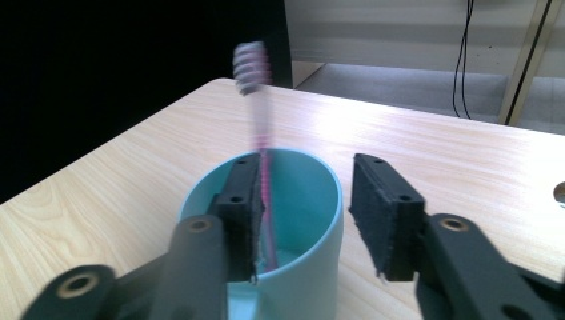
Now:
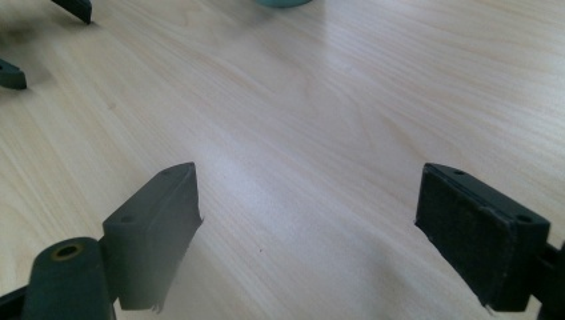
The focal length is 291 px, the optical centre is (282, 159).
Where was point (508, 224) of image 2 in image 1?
on the gripper
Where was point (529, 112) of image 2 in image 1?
out of view
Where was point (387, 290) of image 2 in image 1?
out of view
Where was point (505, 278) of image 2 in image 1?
on the gripper
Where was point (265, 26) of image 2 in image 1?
out of view
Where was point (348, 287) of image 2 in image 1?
out of view
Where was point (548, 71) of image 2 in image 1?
out of view
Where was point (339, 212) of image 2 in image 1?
out of view
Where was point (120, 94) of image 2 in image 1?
out of view
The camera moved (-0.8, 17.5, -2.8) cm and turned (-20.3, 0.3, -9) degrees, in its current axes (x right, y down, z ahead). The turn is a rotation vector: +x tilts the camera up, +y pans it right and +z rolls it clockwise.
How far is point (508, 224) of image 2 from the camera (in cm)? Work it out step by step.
In image 1: it moves with the camera, so can't triangulate
Estimated depth ≈ 6.3 cm
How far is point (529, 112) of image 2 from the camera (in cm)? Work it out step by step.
In image 1: out of view, so can't triangulate
Estimated depth ≈ 16.6 cm
